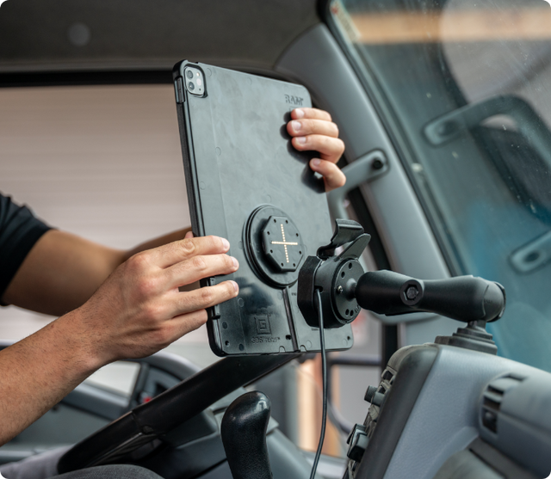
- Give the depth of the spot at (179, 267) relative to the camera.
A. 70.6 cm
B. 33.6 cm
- A
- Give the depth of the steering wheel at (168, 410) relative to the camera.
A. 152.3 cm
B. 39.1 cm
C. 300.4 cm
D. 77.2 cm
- D
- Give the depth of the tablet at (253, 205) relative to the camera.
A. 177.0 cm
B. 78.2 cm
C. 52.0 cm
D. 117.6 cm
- B
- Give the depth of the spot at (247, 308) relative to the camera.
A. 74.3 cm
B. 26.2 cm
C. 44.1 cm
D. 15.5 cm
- A
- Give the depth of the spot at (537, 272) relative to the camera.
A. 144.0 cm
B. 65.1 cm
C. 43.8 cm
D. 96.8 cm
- D
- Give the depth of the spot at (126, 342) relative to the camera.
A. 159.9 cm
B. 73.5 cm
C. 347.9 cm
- B
